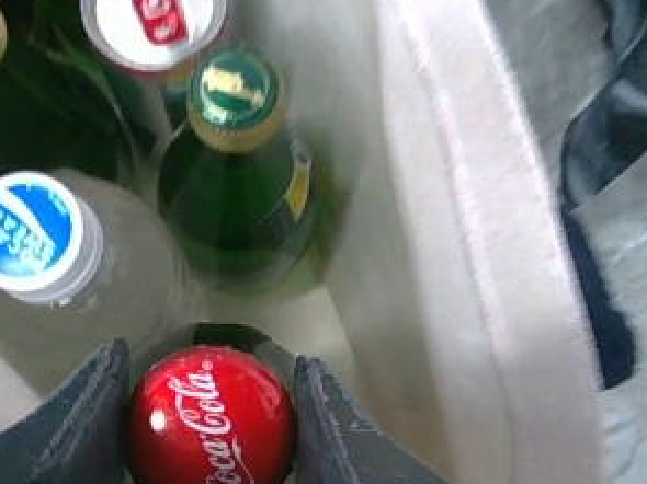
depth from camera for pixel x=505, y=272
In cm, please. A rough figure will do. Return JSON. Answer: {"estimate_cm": 19}
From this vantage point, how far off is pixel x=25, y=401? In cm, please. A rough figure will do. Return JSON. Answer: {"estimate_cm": 20}
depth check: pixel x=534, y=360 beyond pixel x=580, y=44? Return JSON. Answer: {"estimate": false}
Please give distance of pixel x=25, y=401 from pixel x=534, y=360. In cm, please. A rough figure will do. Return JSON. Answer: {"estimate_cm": 12}
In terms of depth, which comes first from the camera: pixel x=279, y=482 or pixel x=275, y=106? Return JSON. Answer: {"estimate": "pixel x=279, y=482"}
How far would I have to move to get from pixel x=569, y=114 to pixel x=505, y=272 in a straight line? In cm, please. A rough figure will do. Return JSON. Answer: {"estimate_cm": 28}
